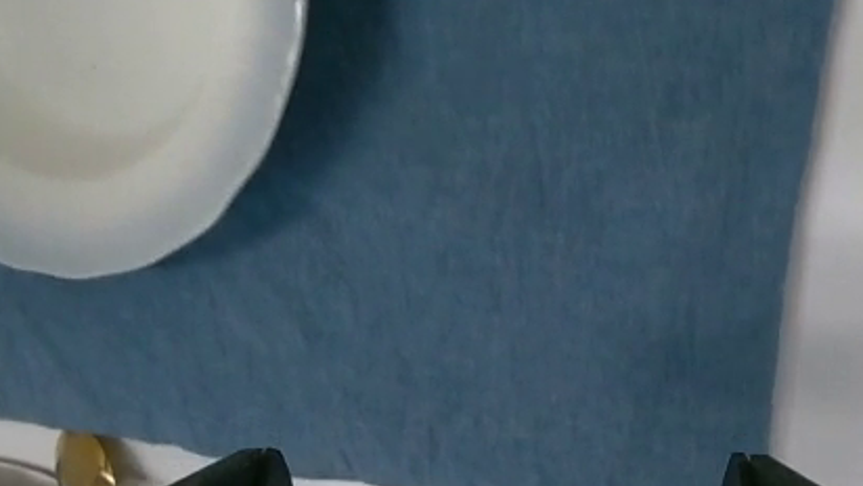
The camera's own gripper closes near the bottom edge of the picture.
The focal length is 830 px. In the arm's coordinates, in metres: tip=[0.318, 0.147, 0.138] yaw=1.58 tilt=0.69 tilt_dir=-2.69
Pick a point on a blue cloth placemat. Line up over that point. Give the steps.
Blue cloth placemat: at (489, 281)
Going straight down, the gripper lands at: (642, 338)
Offset right in the image: about -0.051 m
Offset up in the image: about 0.014 m
Image right, in the arm's axes = (cos(yaw), sin(yaw)) = (cos(1.58), sin(1.58)) = (-0.009, 1.000)
Image up, in the arm's axes = (-sin(yaw), cos(yaw)) = (-1.000, -0.009)
Move = offset right * image right + offset up * image up = -0.051 * (-0.009, 1.000) + 0.014 * (-1.000, -0.009) = (-0.014, -0.051) m
New position = tip + move = (0.318, 0.147) + (-0.014, -0.051) = (0.304, 0.096) m
Distance to move = sqrt((-0.014)^2 + (-0.051)^2) = 0.053 m
Lined up before the move (within 0.02 m)? 0.053 >= 0.02, so no
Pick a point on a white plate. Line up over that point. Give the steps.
White plate: at (76, 40)
Going straight down, the gripper lands at: (642, 338)
Offset right in the image: about -0.204 m
Offset up in the image: about 0.094 m
Image right, in the arm's axes = (cos(yaw), sin(yaw)) = (cos(1.58), sin(1.58)) = (-0.009, 1.000)
Image up, in the arm's axes = (-sin(yaw), cos(yaw)) = (-1.000, -0.009)
Move = offset right * image right + offset up * image up = -0.204 * (-0.009, 1.000) + 0.094 * (-1.000, -0.009) = (-0.092, -0.205) m
New position = tip + move = (0.318, 0.147) + (-0.092, -0.205) = (0.226, -0.058) m
Distance to move = sqrt((-0.092)^2 + (-0.205)^2) = 0.225 m
Lined up before the move (within 0.02 m)? 0.225 >= 0.02, so no
